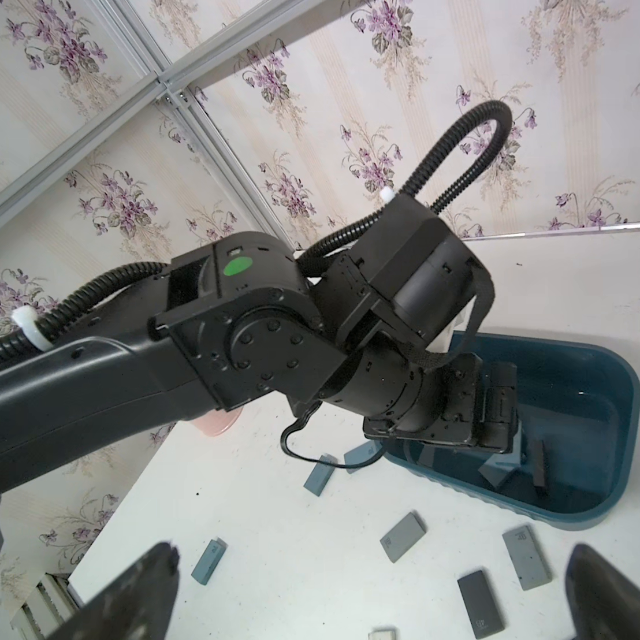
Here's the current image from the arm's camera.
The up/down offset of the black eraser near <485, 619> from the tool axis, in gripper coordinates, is 26.1 cm down.
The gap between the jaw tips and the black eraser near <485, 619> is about 31.3 cm.
